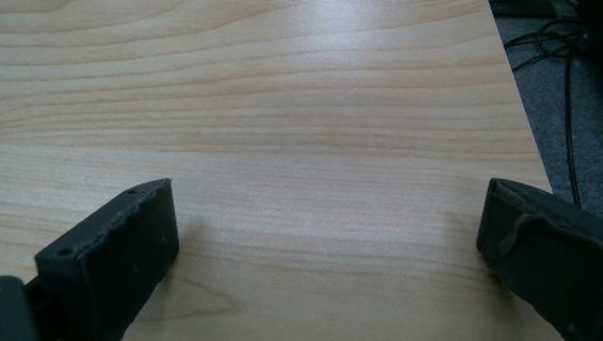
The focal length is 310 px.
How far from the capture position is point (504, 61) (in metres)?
0.131

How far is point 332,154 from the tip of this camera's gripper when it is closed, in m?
0.013

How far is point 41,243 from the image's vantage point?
0.099 meters

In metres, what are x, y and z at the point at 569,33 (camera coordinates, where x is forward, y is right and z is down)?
(1.114, 0.973, -0.496)

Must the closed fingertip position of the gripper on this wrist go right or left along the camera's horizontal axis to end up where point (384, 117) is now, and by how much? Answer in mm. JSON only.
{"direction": "right", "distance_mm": 23}

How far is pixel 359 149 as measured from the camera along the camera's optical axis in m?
0.113

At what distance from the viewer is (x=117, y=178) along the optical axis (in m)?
0.108

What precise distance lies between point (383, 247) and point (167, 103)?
9.7 centimetres

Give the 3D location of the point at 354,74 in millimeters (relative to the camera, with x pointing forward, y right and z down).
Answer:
(128, 22, -40)

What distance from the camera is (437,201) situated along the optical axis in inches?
4.09

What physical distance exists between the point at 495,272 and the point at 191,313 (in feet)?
0.278

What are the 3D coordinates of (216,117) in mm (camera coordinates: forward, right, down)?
(119, -32, -20)

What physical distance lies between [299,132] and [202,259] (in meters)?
0.055

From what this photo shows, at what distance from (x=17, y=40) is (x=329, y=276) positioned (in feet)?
0.552

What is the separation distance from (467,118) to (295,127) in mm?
66

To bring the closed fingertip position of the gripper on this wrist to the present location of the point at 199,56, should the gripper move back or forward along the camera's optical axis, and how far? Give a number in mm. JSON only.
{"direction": "forward", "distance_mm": 21}

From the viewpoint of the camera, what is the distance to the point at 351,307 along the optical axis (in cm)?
9.0

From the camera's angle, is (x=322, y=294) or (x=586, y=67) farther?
(x=586, y=67)

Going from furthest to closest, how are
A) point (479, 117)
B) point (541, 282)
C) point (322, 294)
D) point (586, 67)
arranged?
point (586, 67), point (479, 117), point (322, 294), point (541, 282)

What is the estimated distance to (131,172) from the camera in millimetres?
109

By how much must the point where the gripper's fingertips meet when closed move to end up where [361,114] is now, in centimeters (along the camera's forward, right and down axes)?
(0.7, 1.5, -2.8)

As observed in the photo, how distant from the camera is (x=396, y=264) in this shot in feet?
0.312

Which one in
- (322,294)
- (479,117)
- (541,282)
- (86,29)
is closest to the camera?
(541,282)

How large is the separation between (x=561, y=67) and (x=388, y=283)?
1347 mm

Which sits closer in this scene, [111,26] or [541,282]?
[541,282]

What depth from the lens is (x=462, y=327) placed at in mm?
87
